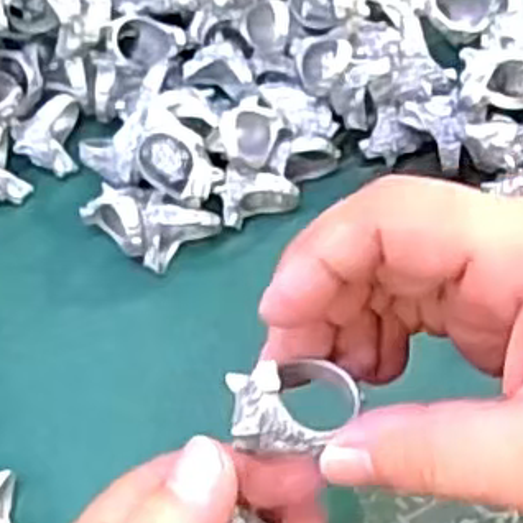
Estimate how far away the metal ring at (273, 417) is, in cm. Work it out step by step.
Opposite edges: (232, 405), (362, 405)
Physical size ≈ 3.0 cm
Apparent size = 362 - 232 = 130 px
Focal length ≈ 1010 px
Distance from the camera = focal length × physical size / apparent size = 1010 × 3.0 / 130 = 23.3 cm
